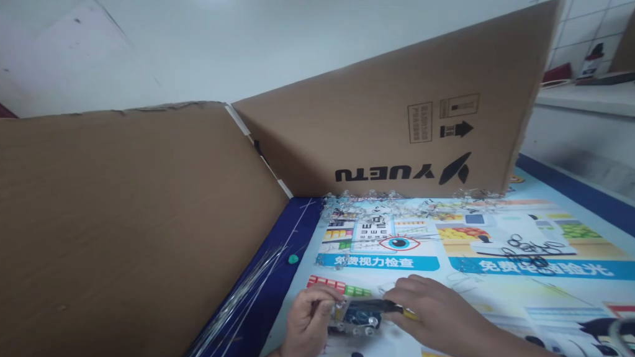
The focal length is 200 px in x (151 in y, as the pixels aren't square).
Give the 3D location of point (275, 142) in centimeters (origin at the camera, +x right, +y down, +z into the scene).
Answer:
(-12.7, -14.2, 62.6)

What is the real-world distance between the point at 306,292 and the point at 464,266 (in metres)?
0.296

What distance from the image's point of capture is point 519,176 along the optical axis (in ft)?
1.776

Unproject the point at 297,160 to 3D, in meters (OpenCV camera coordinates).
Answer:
(-0.064, -0.075, 0.638)

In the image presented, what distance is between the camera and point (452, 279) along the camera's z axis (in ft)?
1.013

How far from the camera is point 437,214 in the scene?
1.516 ft

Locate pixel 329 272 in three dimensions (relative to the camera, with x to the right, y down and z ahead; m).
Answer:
(0.025, 0.264, 0.389)

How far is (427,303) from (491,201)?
413mm

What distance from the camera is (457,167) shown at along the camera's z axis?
0.470 metres

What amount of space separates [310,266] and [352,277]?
99mm

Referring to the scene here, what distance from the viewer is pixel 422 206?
18.88 inches

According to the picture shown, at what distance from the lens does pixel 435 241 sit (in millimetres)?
395

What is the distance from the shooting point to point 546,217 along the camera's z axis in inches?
15.04

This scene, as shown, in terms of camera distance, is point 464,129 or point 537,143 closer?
point 464,129

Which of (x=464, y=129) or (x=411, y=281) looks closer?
(x=411, y=281)

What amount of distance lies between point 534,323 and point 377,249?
0.821 ft

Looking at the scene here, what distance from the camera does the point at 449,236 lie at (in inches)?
15.73

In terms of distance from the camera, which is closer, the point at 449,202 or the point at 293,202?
the point at 449,202

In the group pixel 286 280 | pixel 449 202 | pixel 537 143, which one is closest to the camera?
pixel 286 280

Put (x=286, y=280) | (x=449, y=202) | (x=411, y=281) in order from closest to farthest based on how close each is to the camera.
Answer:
(x=411, y=281) → (x=286, y=280) → (x=449, y=202)

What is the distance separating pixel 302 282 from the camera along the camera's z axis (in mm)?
383

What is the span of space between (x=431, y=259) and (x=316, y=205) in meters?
0.411

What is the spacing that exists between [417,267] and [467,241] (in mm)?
131
